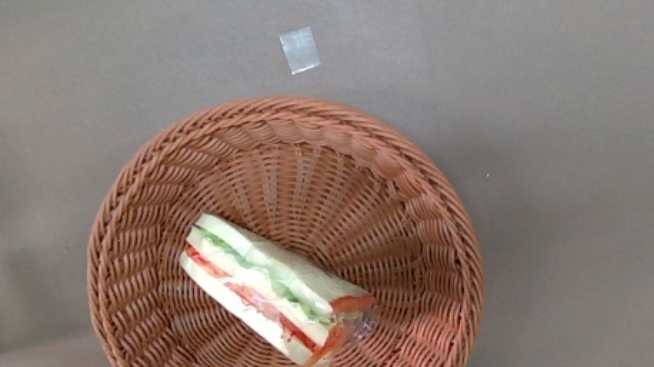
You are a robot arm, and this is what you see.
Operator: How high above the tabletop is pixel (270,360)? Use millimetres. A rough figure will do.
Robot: It's 15 mm up.
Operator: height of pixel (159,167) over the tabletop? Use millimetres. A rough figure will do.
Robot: Its height is 48 mm.
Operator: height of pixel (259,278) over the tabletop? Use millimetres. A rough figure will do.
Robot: It's 89 mm up.
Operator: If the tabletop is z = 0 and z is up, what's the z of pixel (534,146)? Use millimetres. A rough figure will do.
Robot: It's 0 mm up.
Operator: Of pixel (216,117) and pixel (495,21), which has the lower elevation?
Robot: It's pixel (495,21).
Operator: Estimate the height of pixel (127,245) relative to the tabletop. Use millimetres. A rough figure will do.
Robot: Its height is 39 mm.
